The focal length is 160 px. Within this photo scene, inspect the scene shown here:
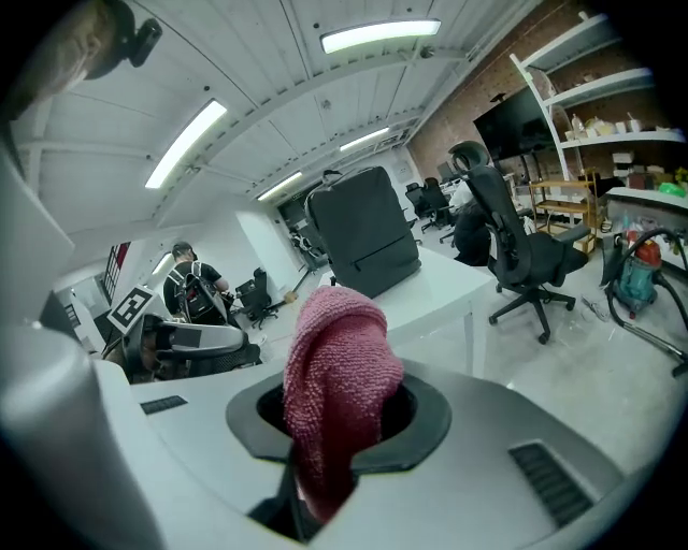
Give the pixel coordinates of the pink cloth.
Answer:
(335,365)

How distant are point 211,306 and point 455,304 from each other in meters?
1.50

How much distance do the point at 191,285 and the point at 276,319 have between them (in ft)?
7.58

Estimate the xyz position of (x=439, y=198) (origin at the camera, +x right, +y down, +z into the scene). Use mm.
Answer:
(1655, -1251, 2388)

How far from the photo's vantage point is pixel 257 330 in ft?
9.72

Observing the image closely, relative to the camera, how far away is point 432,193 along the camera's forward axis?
94.62 inches

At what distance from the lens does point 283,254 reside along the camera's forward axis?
14.980 ft

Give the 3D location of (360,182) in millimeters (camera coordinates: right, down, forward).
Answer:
(58, -270, 452)

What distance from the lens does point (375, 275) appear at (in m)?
0.53

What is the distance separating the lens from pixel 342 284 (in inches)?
21.32

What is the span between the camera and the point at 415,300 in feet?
1.41

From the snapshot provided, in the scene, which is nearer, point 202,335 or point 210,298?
point 202,335

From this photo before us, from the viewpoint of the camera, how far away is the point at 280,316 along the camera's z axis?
10.428 feet

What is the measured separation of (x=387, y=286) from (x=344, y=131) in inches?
162.09

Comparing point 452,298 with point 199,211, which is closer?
point 452,298

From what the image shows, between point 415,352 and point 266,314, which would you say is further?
point 266,314

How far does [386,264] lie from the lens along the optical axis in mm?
529

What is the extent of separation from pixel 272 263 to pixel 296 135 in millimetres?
2826
